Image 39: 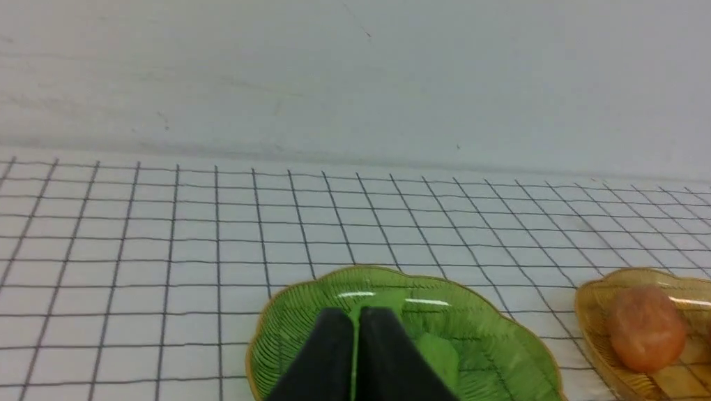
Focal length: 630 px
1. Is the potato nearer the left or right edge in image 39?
Right.
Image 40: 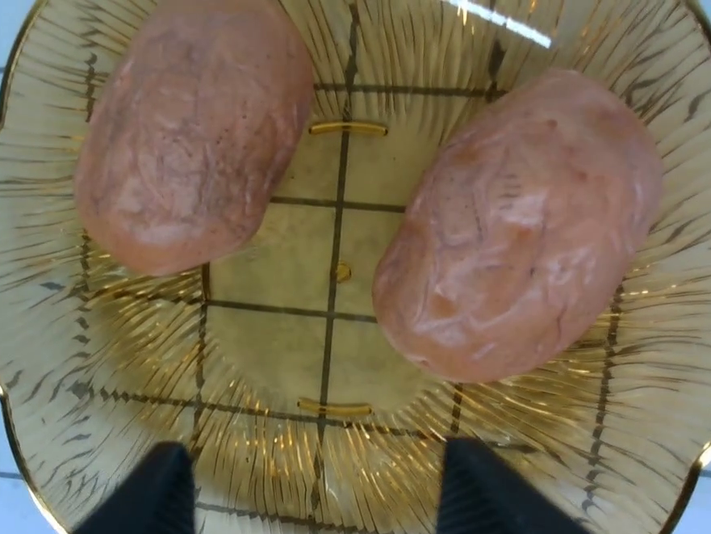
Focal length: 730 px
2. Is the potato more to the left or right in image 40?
Right.
